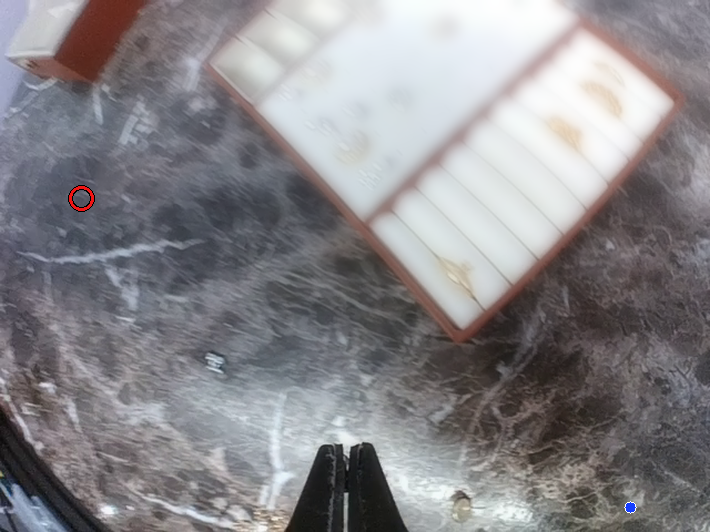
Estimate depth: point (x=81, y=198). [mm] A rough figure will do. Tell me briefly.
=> 263mm or so.
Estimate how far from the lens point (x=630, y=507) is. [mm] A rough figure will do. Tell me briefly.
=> That's 115mm.
